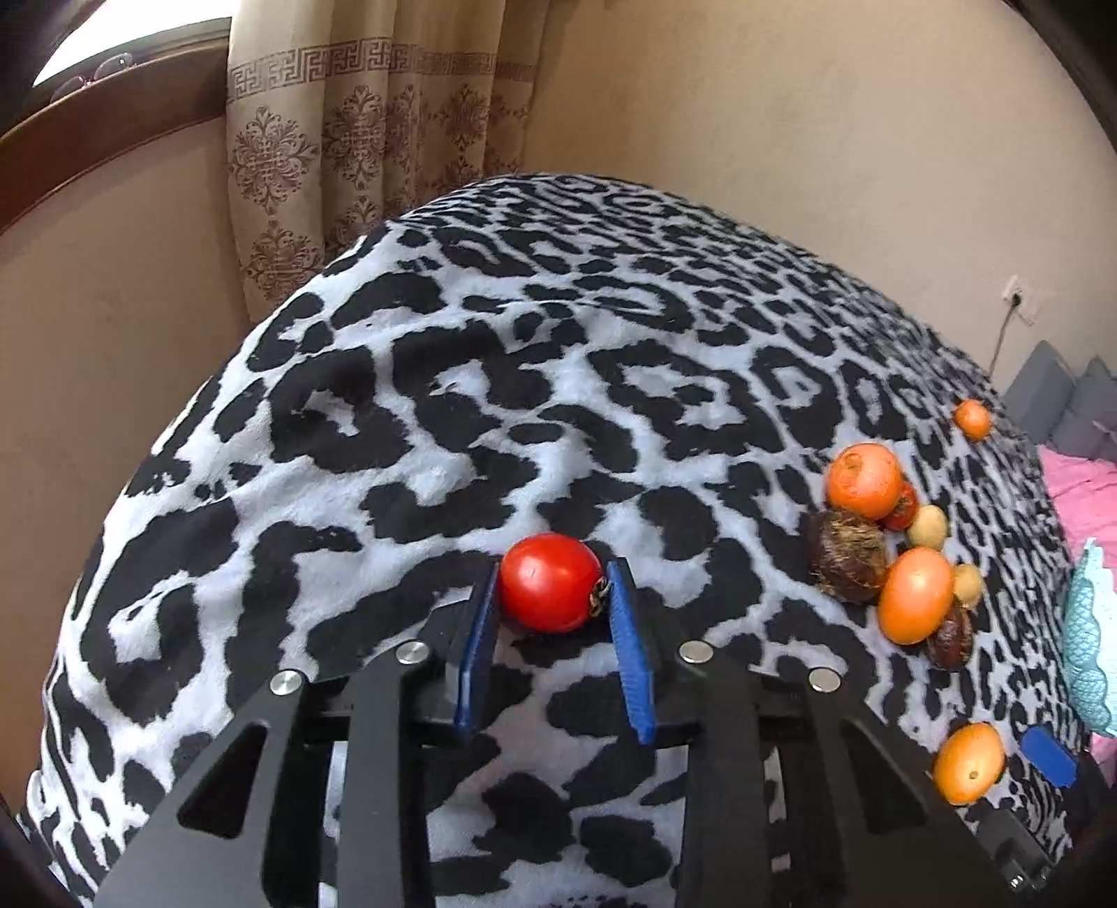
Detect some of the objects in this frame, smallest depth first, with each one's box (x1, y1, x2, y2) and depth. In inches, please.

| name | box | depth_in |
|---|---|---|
| brown beetroot | [808, 510, 887, 604] | 5.4 |
| orange fruit | [826, 443, 904, 521] | 6.0 |

